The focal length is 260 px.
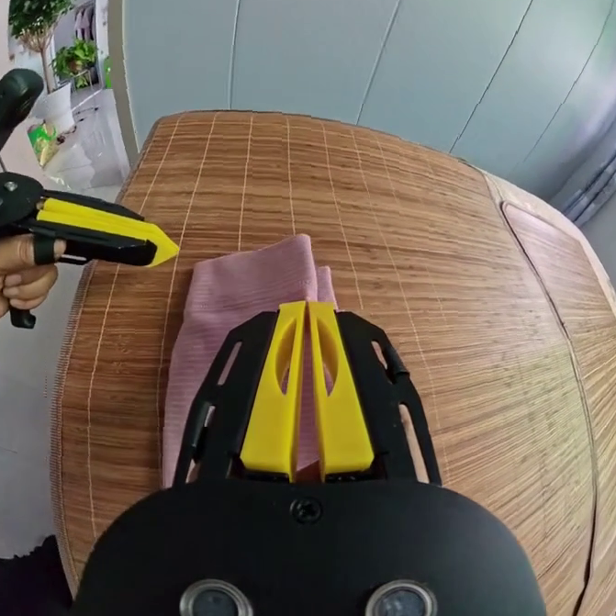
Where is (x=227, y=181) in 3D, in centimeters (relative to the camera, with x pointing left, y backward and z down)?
(12.4, -35.5, -19.3)

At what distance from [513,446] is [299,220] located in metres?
0.45

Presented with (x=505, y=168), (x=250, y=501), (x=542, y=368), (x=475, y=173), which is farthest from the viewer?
(x=505, y=168)

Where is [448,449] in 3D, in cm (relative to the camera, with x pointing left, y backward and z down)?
(-16.2, -24.2, 16.2)

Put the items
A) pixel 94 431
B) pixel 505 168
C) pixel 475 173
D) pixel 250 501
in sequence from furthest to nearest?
pixel 505 168 > pixel 475 173 > pixel 94 431 > pixel 250 501

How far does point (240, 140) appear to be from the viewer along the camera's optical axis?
1.313 ft

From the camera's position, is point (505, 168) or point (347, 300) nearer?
point (347, 300)

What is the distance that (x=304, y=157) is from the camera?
415 millimetres

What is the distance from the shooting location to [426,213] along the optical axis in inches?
16.85

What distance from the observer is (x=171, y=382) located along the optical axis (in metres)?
0.20

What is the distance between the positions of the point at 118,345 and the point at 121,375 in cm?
3.2

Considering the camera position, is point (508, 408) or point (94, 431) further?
point (508, 408)

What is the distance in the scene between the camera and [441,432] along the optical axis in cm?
25.1

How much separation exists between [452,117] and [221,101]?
1134 millimetres

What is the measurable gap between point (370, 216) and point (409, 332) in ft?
0.65

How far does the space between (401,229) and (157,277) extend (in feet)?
1.18

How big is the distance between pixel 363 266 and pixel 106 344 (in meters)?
0.32

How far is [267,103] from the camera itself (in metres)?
0.91

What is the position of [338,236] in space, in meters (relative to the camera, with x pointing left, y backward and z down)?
(-0.042, -0.351, -0.101)

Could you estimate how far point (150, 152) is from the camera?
353 mm

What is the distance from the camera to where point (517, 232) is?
1.680ft

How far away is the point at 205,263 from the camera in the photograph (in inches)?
10.48
